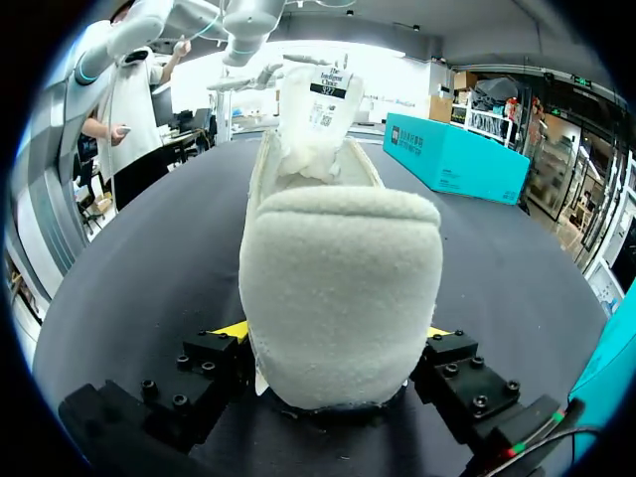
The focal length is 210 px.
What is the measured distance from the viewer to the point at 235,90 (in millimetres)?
1374

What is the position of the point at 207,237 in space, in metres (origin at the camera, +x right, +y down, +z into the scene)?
(-0.147, -0.009, 0.215)

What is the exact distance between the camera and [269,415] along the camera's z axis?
8.6 centimetres

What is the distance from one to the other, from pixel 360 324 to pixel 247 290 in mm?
36

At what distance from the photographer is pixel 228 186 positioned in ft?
1.107

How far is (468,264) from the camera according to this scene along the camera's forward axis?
0.203 m

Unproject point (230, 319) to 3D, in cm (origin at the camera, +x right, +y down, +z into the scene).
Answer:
(-7.6, 5.6, 13.7)

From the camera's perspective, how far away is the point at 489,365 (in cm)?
10.7

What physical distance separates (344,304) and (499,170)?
1.657 feet

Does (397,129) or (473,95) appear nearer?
(397,129)

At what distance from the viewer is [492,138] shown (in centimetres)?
224.8

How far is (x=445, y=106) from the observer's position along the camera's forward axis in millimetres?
1940

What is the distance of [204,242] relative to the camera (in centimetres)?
20.6

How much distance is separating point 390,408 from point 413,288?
93mm

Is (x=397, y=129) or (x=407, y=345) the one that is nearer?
(x=407, y=345)

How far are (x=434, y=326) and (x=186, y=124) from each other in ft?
16.749

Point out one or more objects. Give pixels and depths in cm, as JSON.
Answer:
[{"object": "shoe", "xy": [340, 293], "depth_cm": 5.5}]

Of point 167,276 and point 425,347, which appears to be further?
point 167,276
